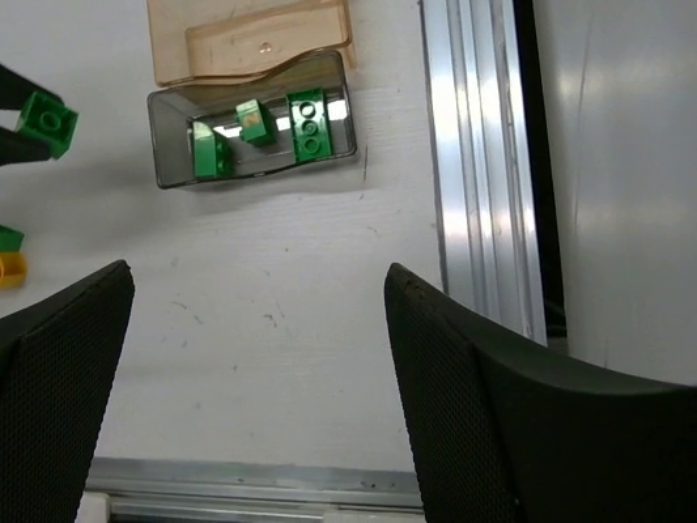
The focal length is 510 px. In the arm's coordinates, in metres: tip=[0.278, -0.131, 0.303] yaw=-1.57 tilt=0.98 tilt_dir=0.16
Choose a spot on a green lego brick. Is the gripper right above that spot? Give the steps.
Green lego brick: pixel (47, 120)
Spot straight below the gripper: (353, 262)
Error right in the picture ≈ -0.186 m
Error up in the picture ≈ 0.093 m
Picture right, in the arm's axes = (cos(yaw), sin(yaw)) = (cos(-1.57), sin(-1.57)) = (0.001, -1.000)
Picture up, in the arm's axes = (-sin(yaw), cos(yaw)) = (1.000, 0.001)
Move = error right × picture right + error up × picture up = -0.186 × (0.001, -1.000) + 0.093 × (1.000, 0.001) = (0.093, 0.186) m
Target = tip + move = (0.278, -0.131) + (0.093, 0.186) = (0.371, 0.055) m
Length of the move = √(0.093² + 0.186²) = 0.208 m
Lined up (within 0.02 m)? 0.208 ≥ 0.02, so no
